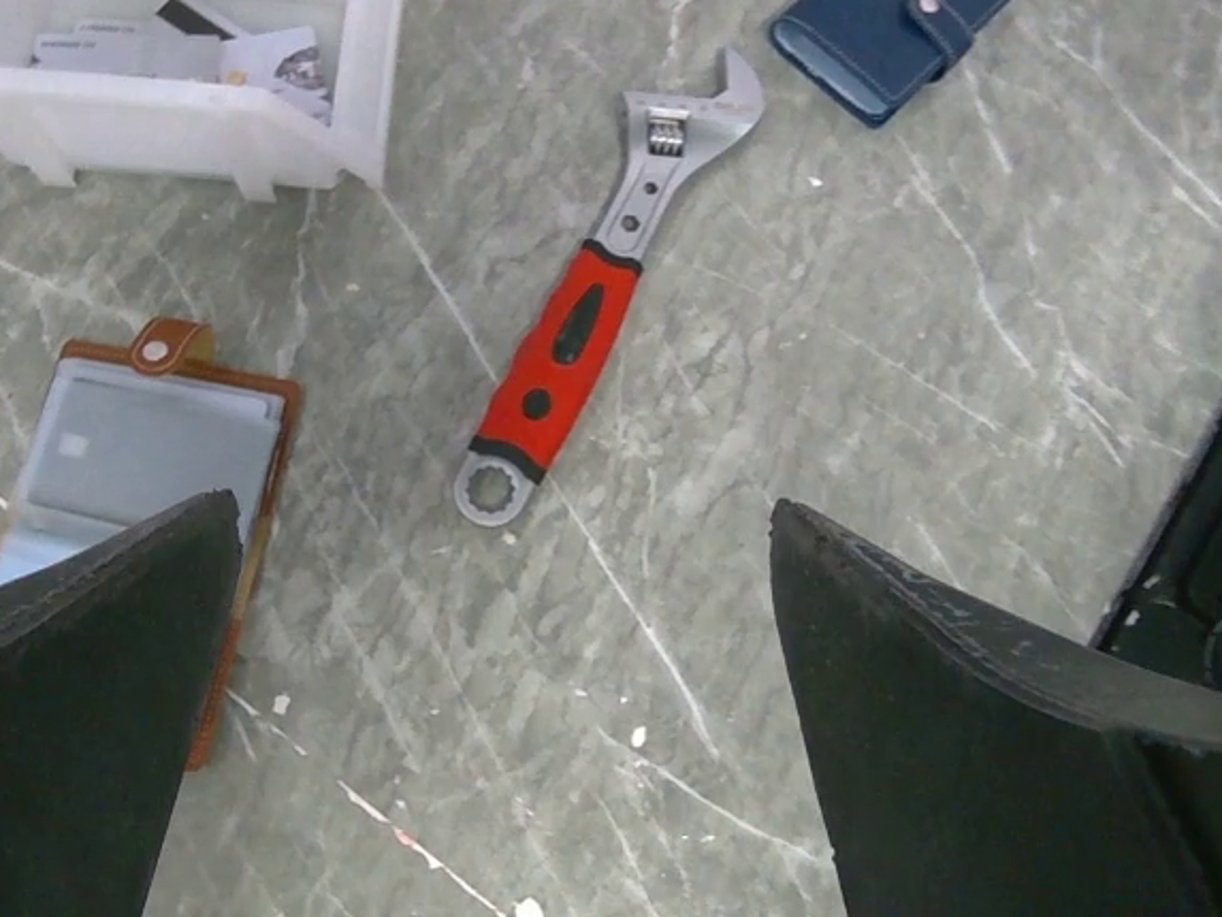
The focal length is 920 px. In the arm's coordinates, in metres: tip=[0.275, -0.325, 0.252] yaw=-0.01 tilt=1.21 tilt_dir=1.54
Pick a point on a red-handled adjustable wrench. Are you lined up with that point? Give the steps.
Red-handled adjustable wrench: pixel (600, 320)
Spot straight below the gripper: (484, 637)
Offset right in the image ~ 0.046 m
Offset up in the image ~ 0.131 m
Image right, in the arm's axes = (cos(yaw), sin(yaw)) = (cos(-0.01), sin(-0.01)) = (1.000, -0.010)
Image up, in the arm's axes = (-sin(yaw), cos(yaw)) = (0.010, 1.000)
Move = offset right * image right + offset up * image up = 0.046 * (1.000, -0.010) + 0.131 * (0.010, 1.000) = (0.047, 0.131) m
Goal = tip + move = (0.275, -0.325) + (0.047, 0.131) = (0.322, -0.194) m
Length of the move = sqrt(0.047**2 + 0.131**2) = 0.139 m
Lined up (within 0.02 m)? 0.139 >= 0.02, so no
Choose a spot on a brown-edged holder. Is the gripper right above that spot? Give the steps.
Brown-edged holder: pixel (139, 459)
Spot straight below the gripper: (484, 637)
Offset right in the image ~ -0.142 m
Offset up in the image ~ 0.067 m
Image right, in the arm's axes = (cos(yaw), sin(yaw)) = (cos(-0.01), sin(-0.01)) = (1.000, -0.010)
Image up, in the arm's axes = (-sin(yaw), cos(yaw)) = (0.010, 1.000)
Move = offset right * image right + offset up * image up = -0.142 * (1.000, -0.010) + 0.067 * (0.010, 1.000) = (-0.141, 0.068) m
Goal = tip + move = (0.275, -0.325) + (-0.141, 0.068) = (0.134, -0.257) m
Length of the move = sqrt((-0.141)**2 + 0.068**2) = 0.157 m
Lined up (within 0.02 m)? 0.157 >= 0.02, so no
